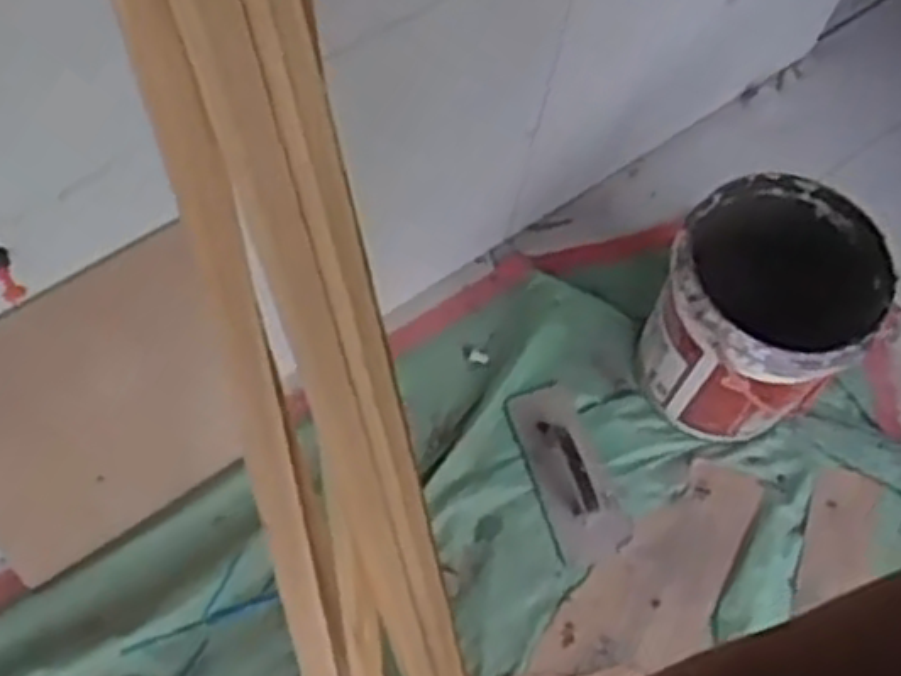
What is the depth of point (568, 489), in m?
1.771
